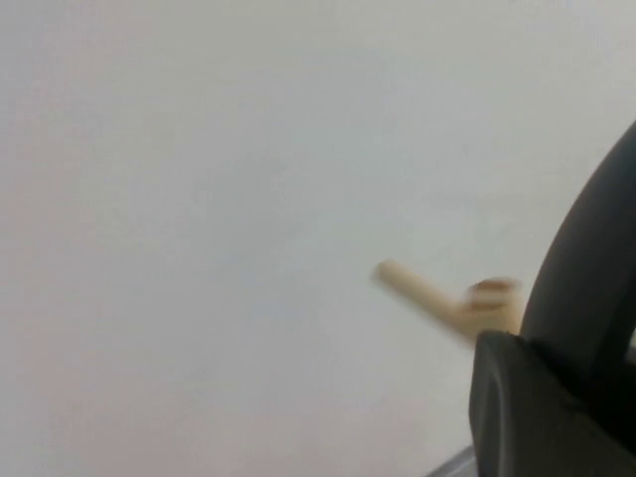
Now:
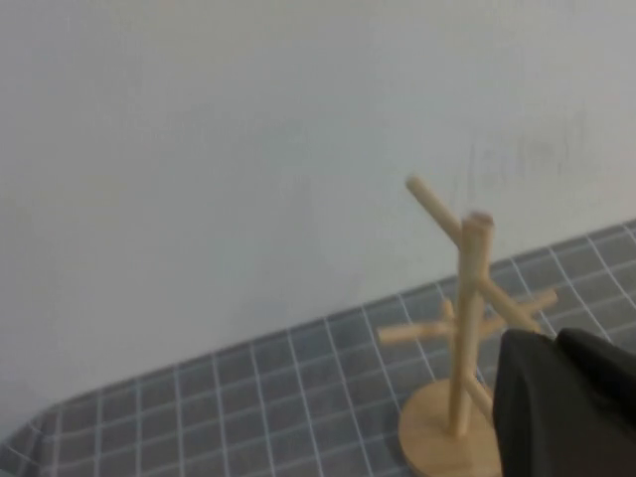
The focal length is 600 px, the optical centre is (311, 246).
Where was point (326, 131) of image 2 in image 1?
[274, 247]
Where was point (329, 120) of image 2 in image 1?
[273, 233]
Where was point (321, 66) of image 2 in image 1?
[235, 166]
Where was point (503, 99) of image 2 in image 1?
[479, 150]
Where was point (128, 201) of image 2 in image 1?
[48, 408]
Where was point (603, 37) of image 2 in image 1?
[571, 42]
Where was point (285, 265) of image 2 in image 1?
[287, 438]
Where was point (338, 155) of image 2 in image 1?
[301, 273]
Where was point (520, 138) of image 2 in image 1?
[521, 192]
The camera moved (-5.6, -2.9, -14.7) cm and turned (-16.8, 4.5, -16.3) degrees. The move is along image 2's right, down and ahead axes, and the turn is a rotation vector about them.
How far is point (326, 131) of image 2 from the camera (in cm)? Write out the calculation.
In image 1: (274, 247)
Lens distortion: small
Without the rotation = (274, 247) rotated by (16.8, -4.5, 16.3) degrees = (251, 49)
Parallax in y = 49 - 131 = -82 px
Pixels from centre = 49 - 246 = -197 px
Depth = (focal length · move down - pixels from centre · move ahead) / parallax = (600 · (-2.9) - (-197) · (-14.7)) / (-82) = (-1740 - 2895.9) / (-82) = -4635.9 / (-82) = 56.5 cm
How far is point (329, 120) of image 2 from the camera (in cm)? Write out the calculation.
In image 1: (273, 233)
Lens distortion: small
Without the rotation = (273, 233) rotated by (16.8, -4.5, 16.3) degrees = (254, 34)
Parallax in y = 34 - 120 = -86 px
Pixels from centre = 34 - 246 = -212 px
Depth = (focal length · move down - pixels from centre · move ahead) / parallax = (600 · (-2.9) - (-212) · (-14.7)) / (-86) = (-1740 - 3116.4) / (-86) = -4856.4 / (-86) = 56.5 cm
